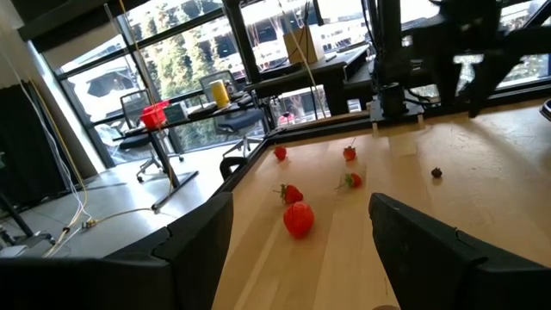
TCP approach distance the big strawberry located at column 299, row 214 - 255 mm.
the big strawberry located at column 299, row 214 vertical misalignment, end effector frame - 159 mm down.
